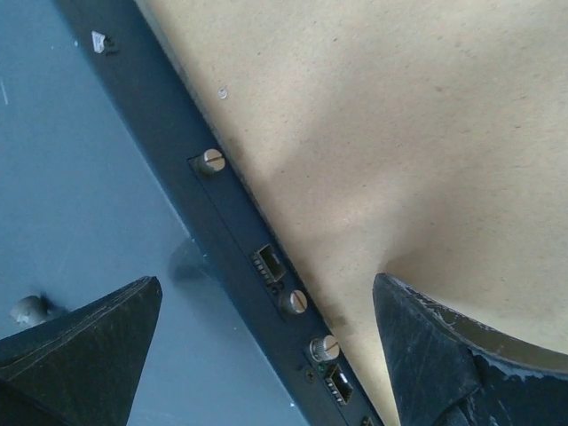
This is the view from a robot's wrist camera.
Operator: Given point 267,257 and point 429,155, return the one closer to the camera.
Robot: Point 429,155 is nearer.
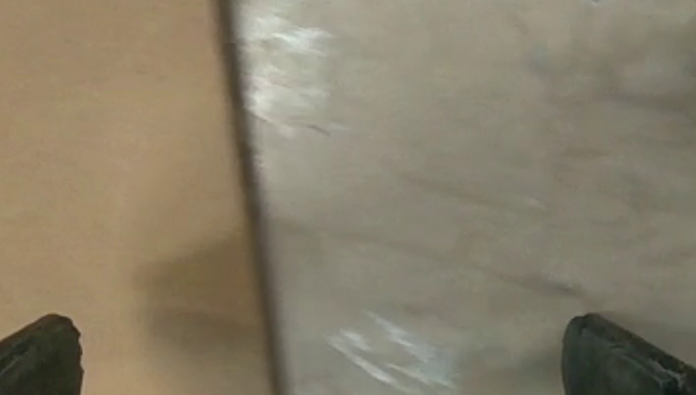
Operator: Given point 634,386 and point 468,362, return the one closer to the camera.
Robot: Point 634,386 is nearer.
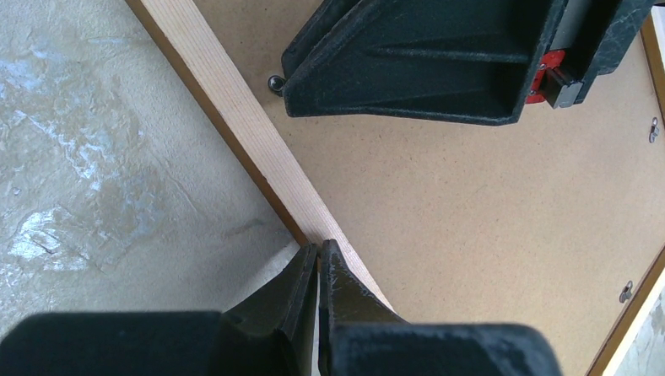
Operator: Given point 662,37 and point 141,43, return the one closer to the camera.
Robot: Point 141,43 is nearer.
